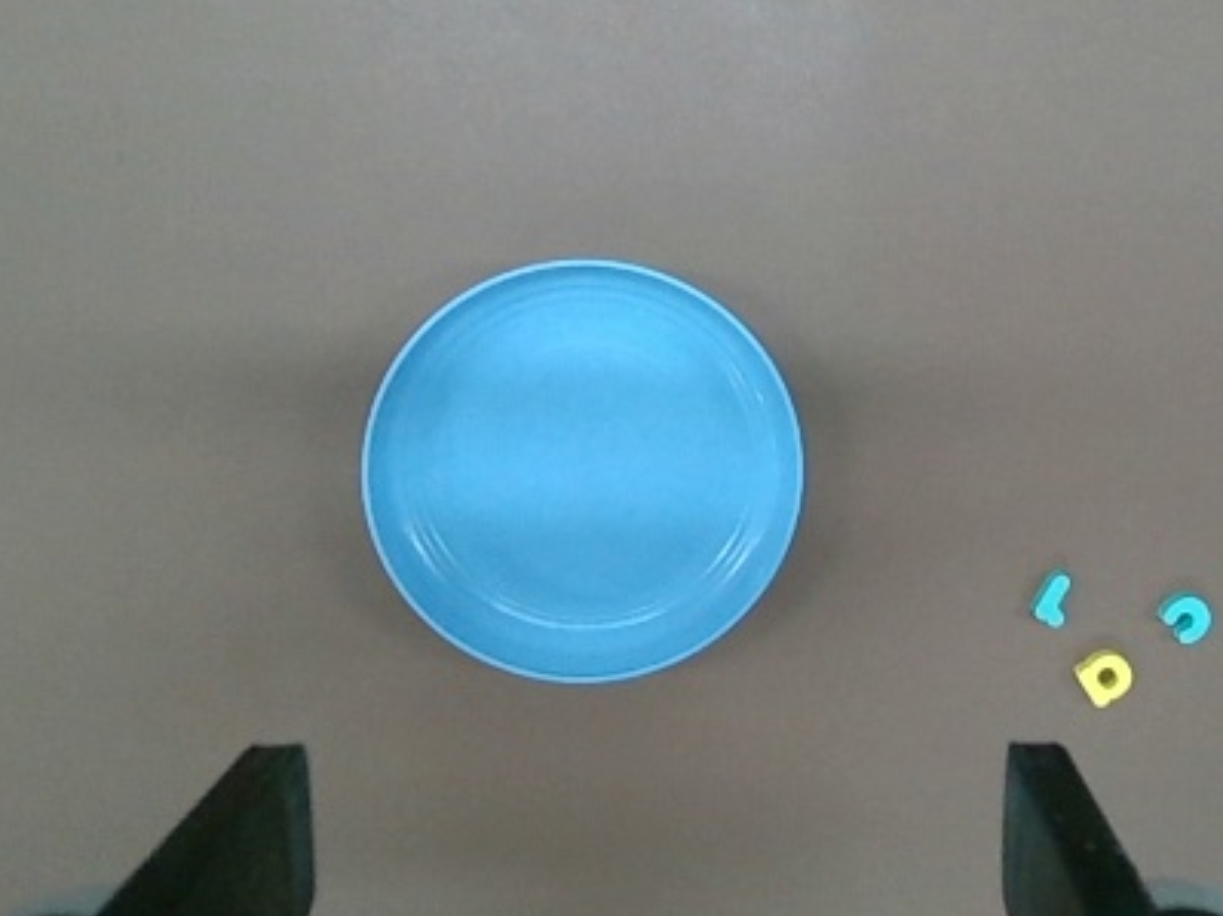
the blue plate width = 19.8 cm
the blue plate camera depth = 55.7 cm
